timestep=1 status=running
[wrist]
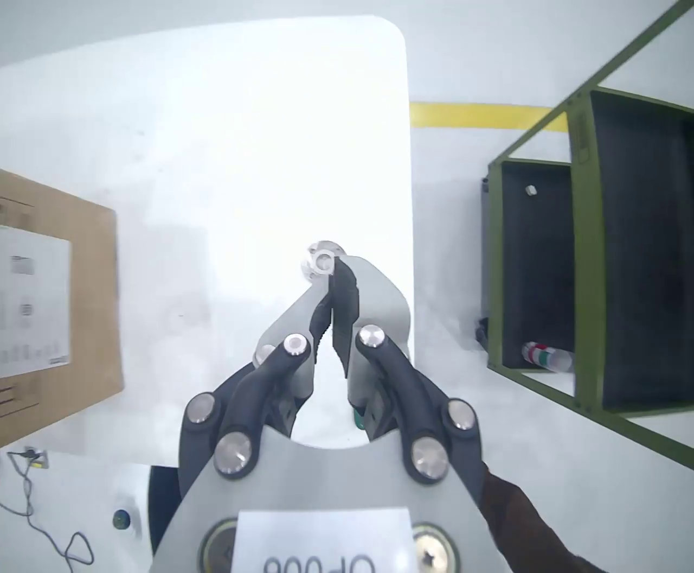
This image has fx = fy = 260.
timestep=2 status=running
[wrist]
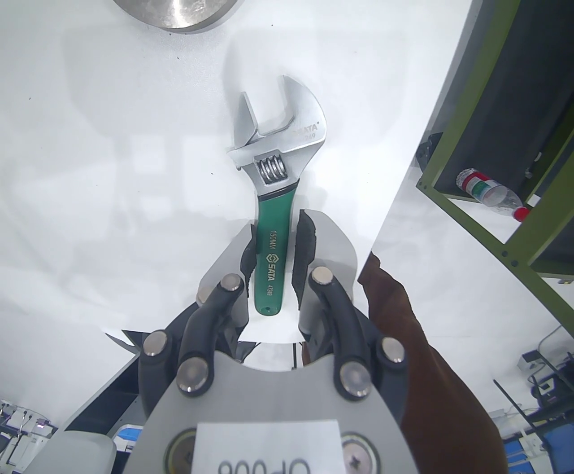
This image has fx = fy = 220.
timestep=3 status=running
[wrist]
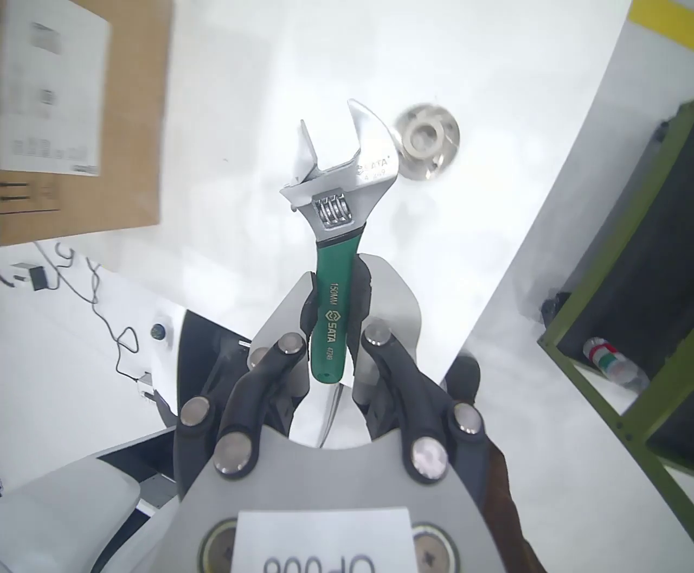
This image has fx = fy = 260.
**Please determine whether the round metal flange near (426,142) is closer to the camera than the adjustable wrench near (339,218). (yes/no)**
no

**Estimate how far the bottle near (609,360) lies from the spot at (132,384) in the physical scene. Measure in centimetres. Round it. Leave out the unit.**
194

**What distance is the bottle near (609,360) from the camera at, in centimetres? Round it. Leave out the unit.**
56

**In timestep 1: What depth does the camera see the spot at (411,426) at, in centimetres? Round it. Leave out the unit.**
6

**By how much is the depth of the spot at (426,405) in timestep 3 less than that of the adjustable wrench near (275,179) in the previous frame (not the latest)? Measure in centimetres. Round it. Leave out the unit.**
4

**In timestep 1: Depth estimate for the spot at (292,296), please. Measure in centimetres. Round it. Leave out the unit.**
32

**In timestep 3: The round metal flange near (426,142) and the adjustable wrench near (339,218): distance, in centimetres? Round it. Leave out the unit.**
15

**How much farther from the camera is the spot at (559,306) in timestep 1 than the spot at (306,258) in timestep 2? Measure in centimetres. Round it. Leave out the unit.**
67

